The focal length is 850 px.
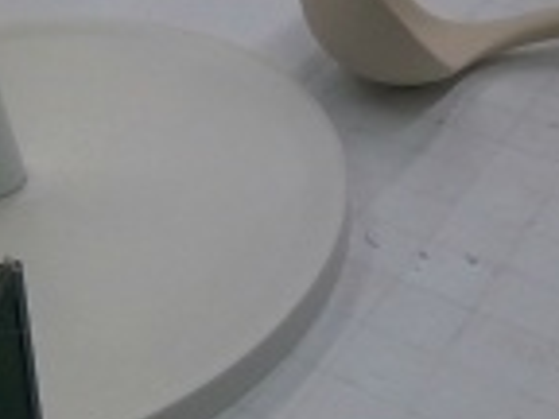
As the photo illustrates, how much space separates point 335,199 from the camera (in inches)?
9.78

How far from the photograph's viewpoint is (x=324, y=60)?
1.105ft

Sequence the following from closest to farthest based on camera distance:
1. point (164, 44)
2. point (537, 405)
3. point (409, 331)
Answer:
point (537, 405) → point (409, 331) → point (164, 44)

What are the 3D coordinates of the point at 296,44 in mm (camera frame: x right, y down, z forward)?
(8, -67, 347)

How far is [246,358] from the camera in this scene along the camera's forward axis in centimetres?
20.5

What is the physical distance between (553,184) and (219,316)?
4.87 inches

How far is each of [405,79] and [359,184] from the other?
0.052 m

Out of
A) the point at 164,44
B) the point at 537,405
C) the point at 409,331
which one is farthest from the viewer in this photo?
the point at 164,44

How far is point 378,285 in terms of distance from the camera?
0.776ft

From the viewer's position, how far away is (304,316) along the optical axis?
0.726 ft

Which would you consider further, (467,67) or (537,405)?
(467,67)

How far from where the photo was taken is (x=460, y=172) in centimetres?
27.7

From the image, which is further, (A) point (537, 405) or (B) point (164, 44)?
(B) point (164, 44)

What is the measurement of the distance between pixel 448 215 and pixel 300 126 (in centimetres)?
5.7

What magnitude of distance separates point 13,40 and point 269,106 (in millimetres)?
111

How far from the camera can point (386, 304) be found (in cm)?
23.0

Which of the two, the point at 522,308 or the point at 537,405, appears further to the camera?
the point at 522,308

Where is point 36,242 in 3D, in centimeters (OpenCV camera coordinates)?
(-6.6, 0.9, 24.0)

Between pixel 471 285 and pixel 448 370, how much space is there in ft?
0.106

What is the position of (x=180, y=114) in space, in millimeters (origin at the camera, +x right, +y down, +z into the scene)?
(-32, -31, 287)

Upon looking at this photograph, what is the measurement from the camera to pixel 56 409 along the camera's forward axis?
0.194 metres

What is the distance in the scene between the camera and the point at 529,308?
0.745ft

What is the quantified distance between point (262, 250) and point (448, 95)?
4.68 inches
